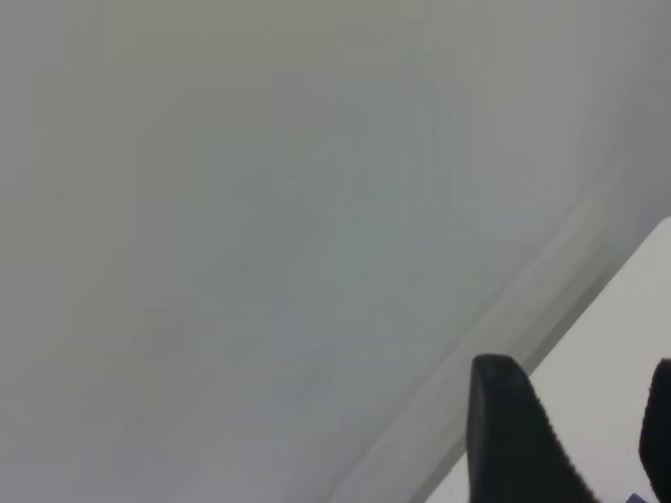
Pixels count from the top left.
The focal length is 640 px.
the surface at [379, 187] depth value (mm) = 421
depth to the surface at [327, 402] (mm) = 482
the surface at [236, 359] z distance from camera (mm) = 403
